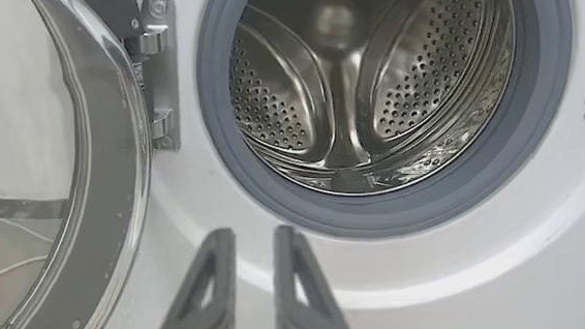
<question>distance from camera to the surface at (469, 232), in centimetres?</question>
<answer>Maybe 55.5 centimetres.</answer>
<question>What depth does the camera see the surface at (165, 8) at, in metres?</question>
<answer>0.457 metres or so.</answer>
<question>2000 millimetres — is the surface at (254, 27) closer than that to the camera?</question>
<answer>Yes.</answer>
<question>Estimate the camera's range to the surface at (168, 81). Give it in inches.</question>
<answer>Maybe 18.9 inches.</answer>
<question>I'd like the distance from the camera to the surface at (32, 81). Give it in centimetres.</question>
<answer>Around 31.4 centimetres.</answer>
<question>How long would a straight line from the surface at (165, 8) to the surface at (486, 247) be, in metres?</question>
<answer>Approximately 0.409 metres.</answer>
